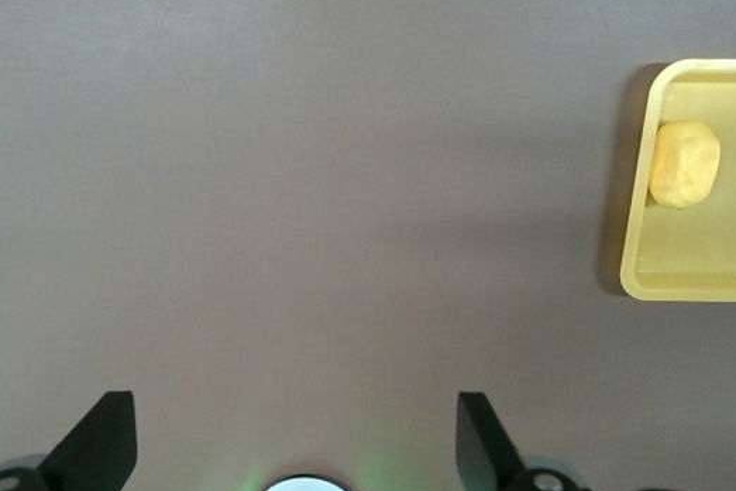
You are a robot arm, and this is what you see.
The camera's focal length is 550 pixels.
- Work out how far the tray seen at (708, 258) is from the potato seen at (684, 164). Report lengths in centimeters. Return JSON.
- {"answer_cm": 14.1}
